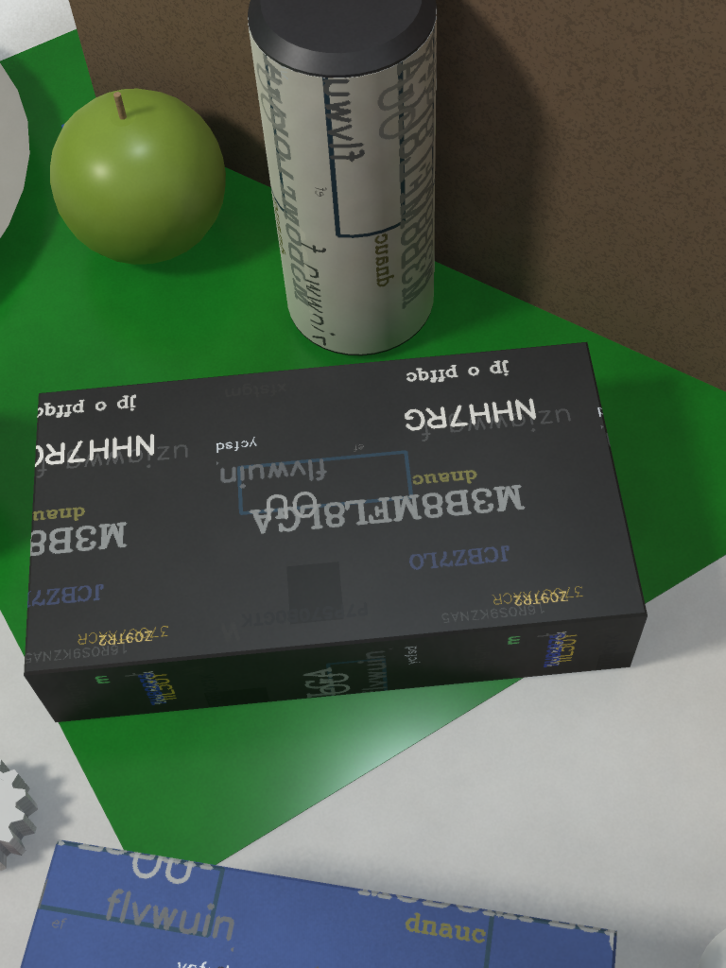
### For this image, determine the depth of the box at (326, 534).
38.3 cm

### Estimate the distance from the camera to pixel (6, 724).
39.7 cm

### How far apart are the can at (351, 163) and the box at (326, 534) in real space, point to point?
10.9 cm

### What depth does the camera see the can at (351, 163) at?
37.9 cm

